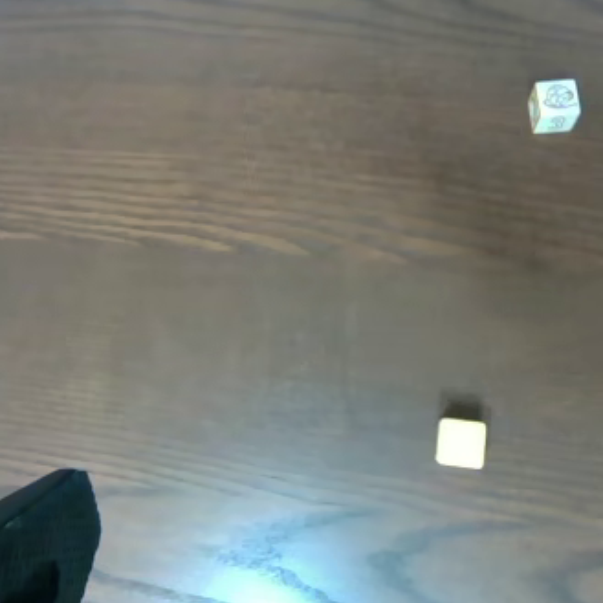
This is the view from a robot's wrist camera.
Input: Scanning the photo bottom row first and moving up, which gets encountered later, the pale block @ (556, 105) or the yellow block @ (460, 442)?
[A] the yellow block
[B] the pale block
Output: [B]
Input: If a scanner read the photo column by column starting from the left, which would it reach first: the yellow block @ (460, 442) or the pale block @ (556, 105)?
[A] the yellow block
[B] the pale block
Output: [A]
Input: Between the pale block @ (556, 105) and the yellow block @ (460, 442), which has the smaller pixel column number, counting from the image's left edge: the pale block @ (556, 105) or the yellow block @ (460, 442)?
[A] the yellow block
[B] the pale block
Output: [A]
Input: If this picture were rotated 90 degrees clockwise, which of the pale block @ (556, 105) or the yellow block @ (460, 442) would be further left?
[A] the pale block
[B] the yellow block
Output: [B]
